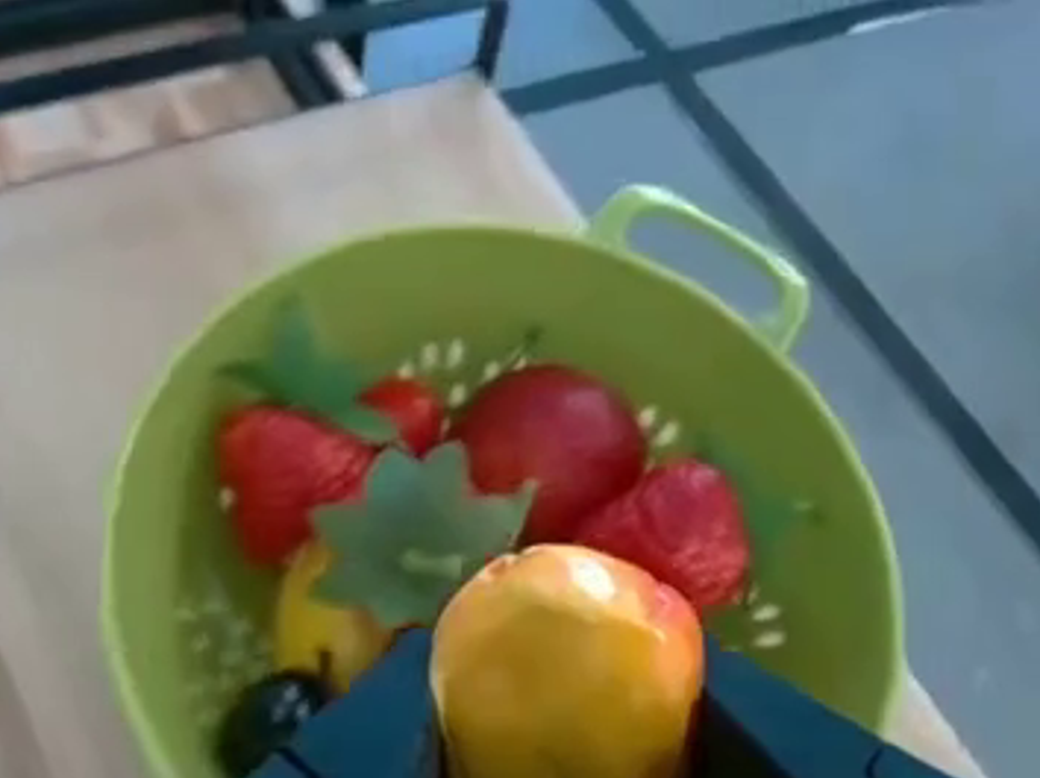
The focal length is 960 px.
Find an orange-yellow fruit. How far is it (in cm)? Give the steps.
Pixel: (568, 709)
Edges: (434, 692), (682, 766)
Size in pixels = sqrt((682 - 434)^2 + (766 - 692)^2) = 259 px
Real size ≈ 2.4 cm
Distance from the camera = focal length * real size / size in pixels = 960 * 2.4 / 259 = 8.9 cm
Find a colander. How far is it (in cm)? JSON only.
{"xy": [809, 553], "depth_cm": 20.2}
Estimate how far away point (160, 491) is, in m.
0.18
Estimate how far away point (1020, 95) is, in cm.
206.3
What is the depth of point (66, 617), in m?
0.23
